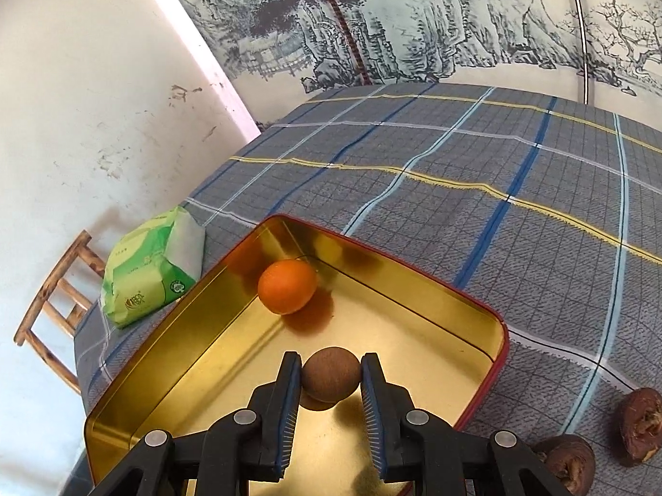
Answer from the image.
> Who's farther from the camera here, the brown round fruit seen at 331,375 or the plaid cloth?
The plaid cloth is further.
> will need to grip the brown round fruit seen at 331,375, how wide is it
The brown round fruit seen at 331,375: about 24 millimeters.
